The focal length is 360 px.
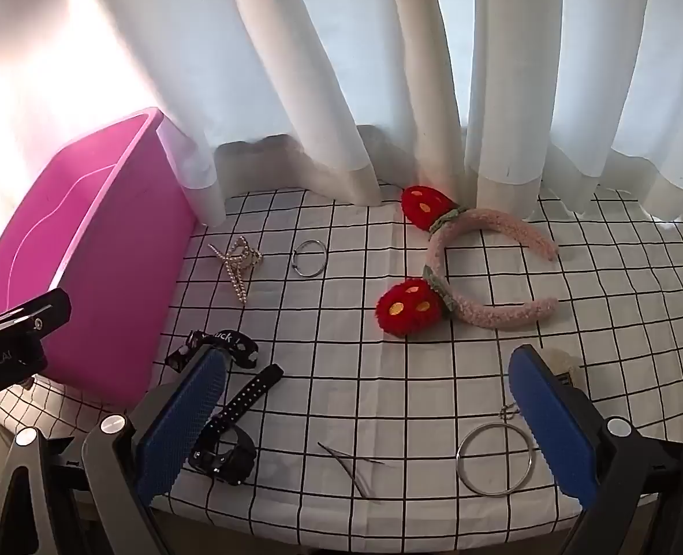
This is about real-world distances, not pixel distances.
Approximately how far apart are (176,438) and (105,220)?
298 mm

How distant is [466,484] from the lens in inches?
10.25

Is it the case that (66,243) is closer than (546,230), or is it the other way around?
(546,230)

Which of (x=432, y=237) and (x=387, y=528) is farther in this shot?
(x=432, y=237)

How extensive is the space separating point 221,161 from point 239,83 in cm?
12.5

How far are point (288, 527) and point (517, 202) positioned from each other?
41.6cm

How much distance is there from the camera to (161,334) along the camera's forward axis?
405 mm

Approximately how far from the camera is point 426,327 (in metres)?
0.35

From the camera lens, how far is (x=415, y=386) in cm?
32.1

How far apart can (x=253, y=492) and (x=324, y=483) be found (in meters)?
0.07

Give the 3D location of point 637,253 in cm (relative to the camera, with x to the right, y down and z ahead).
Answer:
(37.6, -2.5, 33.9)

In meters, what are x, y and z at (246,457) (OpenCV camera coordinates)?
(-0.086, 0.160, 0.281)

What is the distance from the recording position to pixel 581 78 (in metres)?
0.27

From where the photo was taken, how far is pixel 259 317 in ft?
1.29

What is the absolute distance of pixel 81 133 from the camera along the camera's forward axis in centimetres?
41.8

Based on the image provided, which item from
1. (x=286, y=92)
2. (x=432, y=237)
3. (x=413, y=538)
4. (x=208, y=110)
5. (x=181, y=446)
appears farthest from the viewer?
(x=208, y=110)

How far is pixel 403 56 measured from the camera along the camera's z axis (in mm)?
283

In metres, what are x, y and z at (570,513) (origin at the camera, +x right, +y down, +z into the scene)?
(0.199, 0.219, 0.219)

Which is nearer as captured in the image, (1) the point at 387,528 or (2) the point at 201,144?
(1) the point at 387,528

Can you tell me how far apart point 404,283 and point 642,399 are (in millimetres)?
291

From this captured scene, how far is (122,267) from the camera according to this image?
1.069 feet

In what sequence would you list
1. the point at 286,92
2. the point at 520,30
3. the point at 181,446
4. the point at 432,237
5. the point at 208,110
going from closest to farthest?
the point at 181,446 < the point at 520,30 < the point at 286,92 < the point at 432,237 < the point at 208,110

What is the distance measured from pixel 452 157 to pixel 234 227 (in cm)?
30.3
